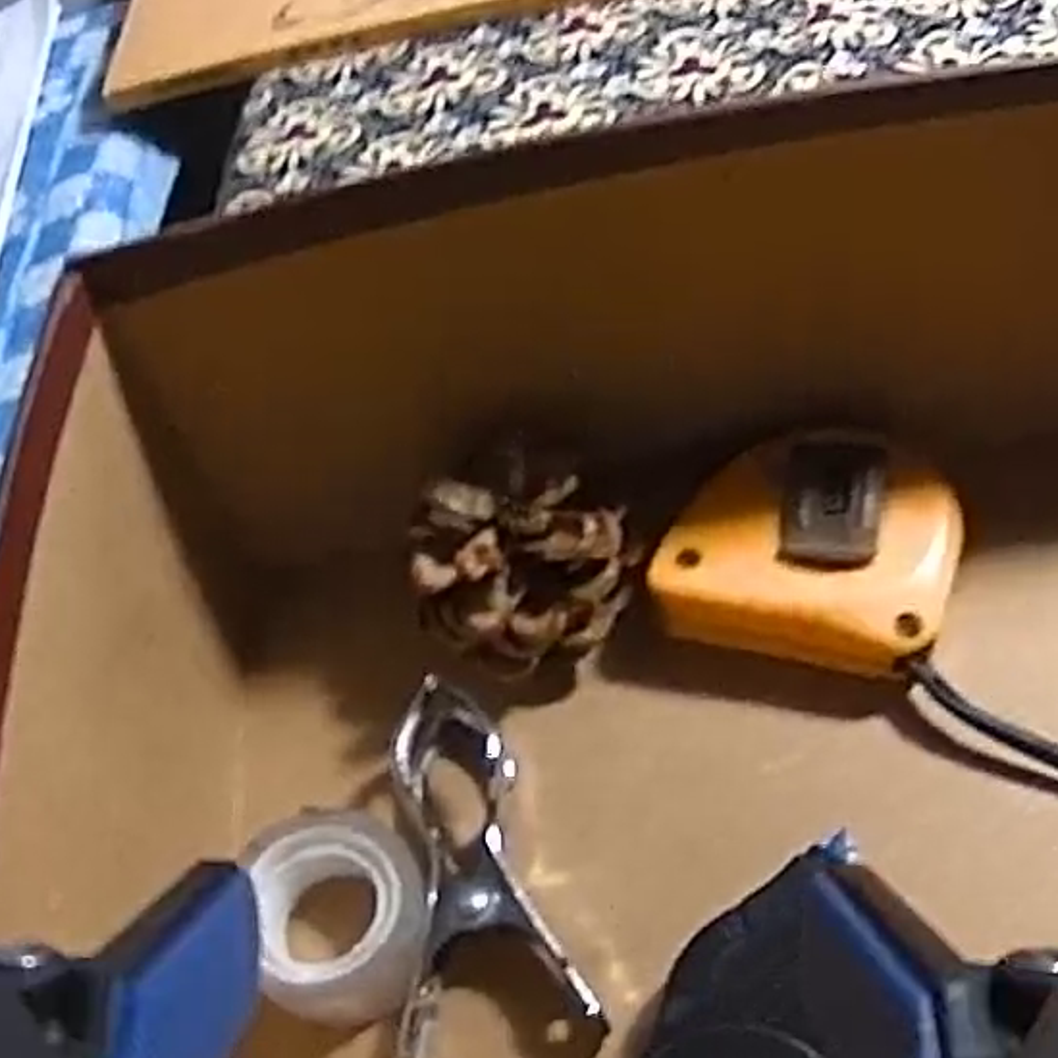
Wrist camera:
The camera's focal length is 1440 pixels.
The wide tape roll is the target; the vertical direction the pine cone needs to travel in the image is down.
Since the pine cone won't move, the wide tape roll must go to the right in the image to meet it.
